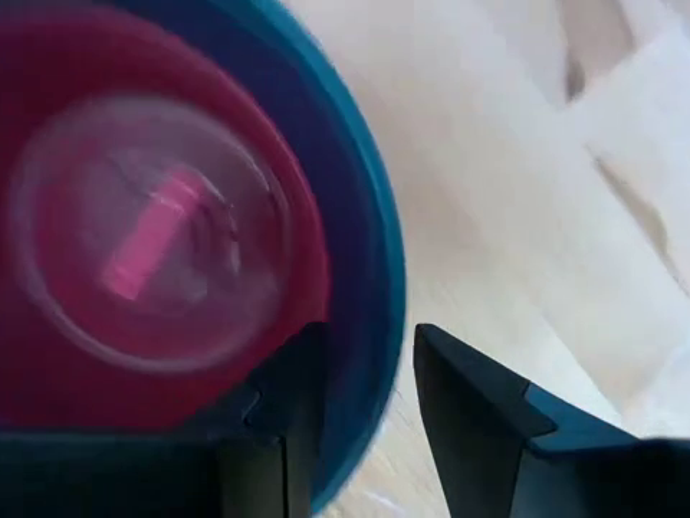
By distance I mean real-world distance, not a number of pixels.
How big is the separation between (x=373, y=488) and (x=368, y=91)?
0.16m

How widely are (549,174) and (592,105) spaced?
0.085 feet

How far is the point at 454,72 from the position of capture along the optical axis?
0.16m

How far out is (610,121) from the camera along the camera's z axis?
0.526 ft

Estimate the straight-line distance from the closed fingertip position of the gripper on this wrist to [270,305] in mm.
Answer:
57

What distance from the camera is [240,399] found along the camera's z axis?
0.07m

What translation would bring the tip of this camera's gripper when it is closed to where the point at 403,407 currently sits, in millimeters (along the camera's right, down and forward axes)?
(18, 40, 80)

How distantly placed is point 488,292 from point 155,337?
0.400 feet

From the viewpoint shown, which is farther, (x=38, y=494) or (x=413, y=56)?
(x=413, y=56)

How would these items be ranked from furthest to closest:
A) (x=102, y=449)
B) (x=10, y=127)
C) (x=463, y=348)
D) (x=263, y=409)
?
1. (x=10, y=127)
2. (x=463, y=348)
3. (x=263, y=409)
4. (x=102, y=449)

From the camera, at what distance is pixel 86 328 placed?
0.16 metres

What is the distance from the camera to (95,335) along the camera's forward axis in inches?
6.24

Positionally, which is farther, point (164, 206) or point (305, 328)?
point (164, 206)

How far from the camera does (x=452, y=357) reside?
8.5 centimetres

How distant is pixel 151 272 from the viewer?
0.516ft

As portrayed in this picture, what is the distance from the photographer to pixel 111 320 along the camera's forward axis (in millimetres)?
159

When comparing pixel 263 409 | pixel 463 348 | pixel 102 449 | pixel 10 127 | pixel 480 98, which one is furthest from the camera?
pixel 480 98

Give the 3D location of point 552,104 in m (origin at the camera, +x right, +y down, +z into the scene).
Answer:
(0.070, -0.052, 0.160)

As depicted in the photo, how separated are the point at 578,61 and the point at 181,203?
0.14m

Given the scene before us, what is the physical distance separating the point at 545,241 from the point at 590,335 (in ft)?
0.13

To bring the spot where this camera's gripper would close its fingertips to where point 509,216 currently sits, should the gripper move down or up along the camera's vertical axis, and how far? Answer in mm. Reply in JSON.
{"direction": "up", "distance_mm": 36}

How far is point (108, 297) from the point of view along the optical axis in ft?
0.52

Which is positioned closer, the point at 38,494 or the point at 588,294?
the point at 38,494

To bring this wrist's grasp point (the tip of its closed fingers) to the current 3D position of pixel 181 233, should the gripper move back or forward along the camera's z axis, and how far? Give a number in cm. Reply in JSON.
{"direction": "forward", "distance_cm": 4.6}

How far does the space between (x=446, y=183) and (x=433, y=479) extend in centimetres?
12.3

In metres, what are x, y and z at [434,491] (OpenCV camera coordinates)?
(0.038, 0.098, 0.197)

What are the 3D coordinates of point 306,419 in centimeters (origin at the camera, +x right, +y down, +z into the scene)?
(-0.6, 2.4, 6.9)
